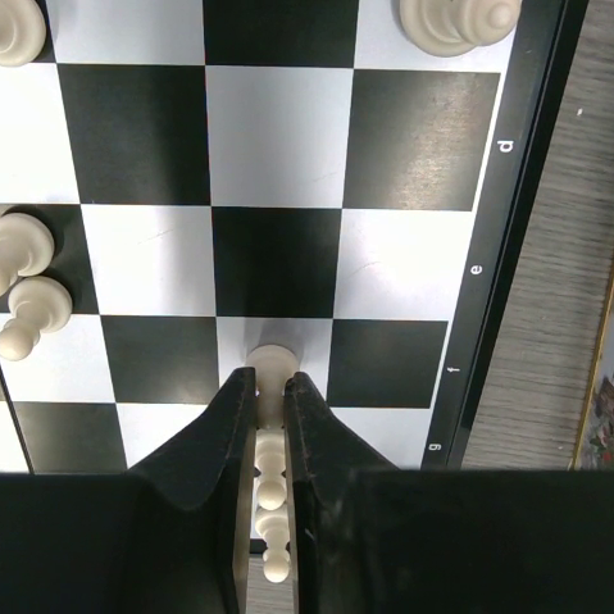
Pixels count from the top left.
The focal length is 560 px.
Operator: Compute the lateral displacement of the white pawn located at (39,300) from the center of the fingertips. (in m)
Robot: left 0.058 m
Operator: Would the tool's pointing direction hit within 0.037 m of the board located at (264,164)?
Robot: no
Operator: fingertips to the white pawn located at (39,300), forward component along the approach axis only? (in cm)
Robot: approx. 1.0 cm
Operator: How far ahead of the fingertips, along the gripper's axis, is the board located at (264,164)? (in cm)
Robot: approx. 2.7 cm
